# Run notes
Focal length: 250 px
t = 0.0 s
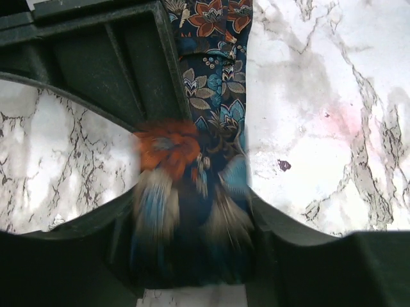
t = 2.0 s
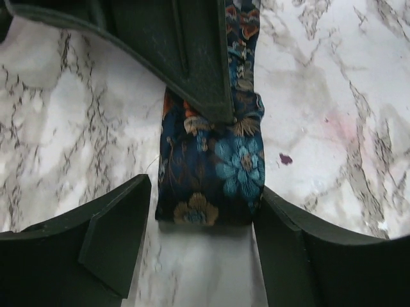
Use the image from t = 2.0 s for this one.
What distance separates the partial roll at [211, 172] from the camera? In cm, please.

12.1 cm.

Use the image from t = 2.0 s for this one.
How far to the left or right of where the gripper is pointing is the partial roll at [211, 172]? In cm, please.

Right 0.9 cm.

